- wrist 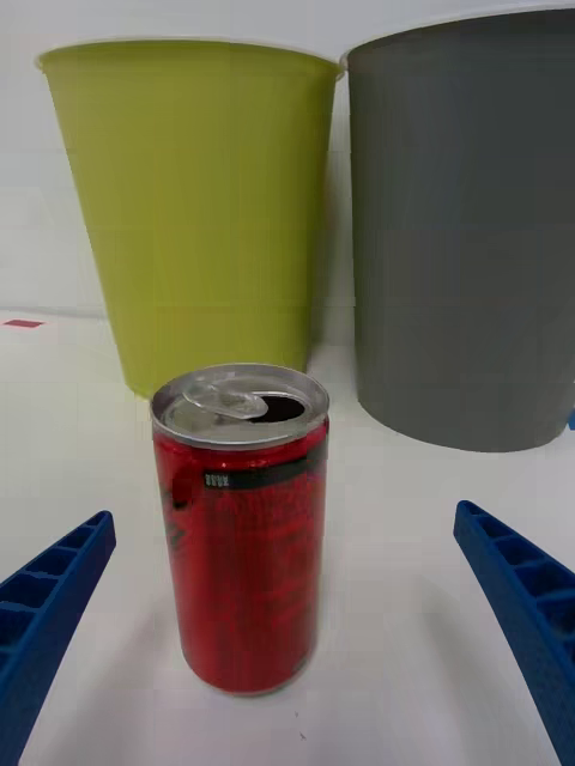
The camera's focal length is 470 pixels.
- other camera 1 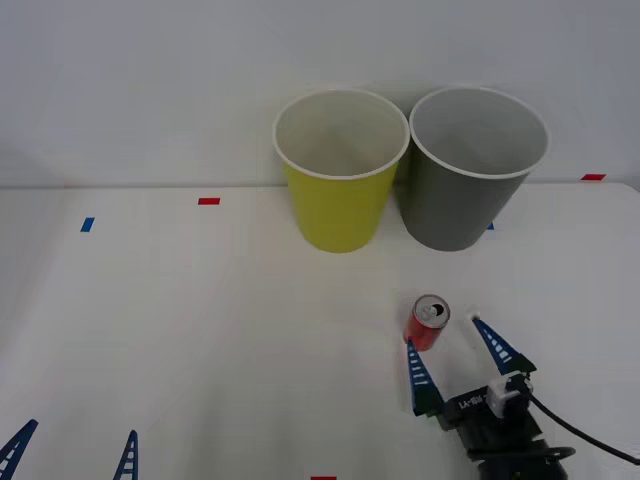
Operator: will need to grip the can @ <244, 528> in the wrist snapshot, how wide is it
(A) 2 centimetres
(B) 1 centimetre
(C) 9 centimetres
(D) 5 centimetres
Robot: D
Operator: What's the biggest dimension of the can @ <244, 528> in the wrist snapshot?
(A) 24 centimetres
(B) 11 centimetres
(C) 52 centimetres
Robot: B
